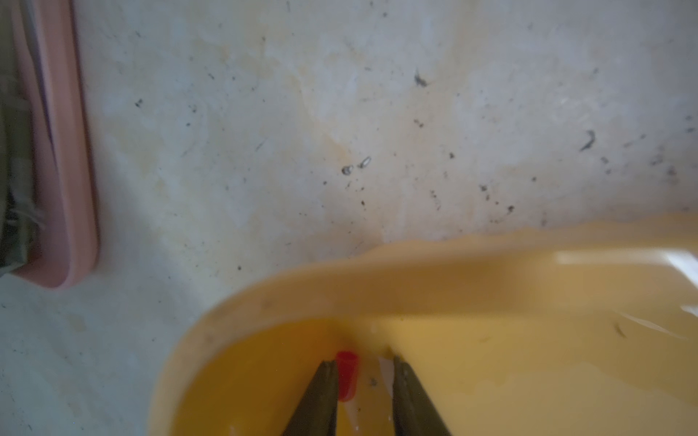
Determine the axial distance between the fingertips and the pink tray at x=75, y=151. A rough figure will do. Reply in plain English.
Moving straight along its axis, the tool tip reaches the level of the pink tray at x=75, y=151 after 6 centimeters.

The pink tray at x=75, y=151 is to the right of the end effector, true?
Nope.

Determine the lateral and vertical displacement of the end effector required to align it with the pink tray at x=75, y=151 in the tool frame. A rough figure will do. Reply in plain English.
Aligning the claw with the pink tray at x=75, y=151 in the gripper's frame takes 14 centimeters left and 7 centimeters up.

